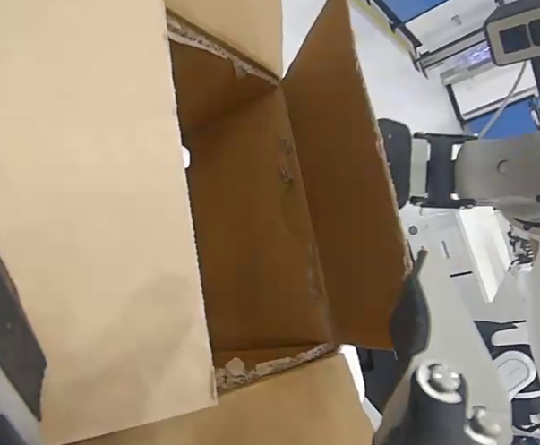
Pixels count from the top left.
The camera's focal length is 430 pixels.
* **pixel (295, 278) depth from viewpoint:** 14.2 inches.
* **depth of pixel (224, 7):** 12.6 inches.
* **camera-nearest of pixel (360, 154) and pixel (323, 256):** Pixel (360, 154).
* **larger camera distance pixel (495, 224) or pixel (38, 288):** Pixel (495, 224).
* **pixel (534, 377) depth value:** 66.7 inches.
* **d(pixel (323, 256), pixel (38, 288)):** 9.5 inches.
